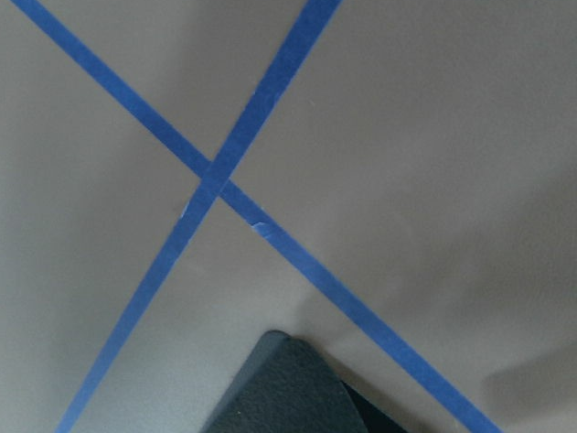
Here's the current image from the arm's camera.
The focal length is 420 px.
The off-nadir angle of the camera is 32°.
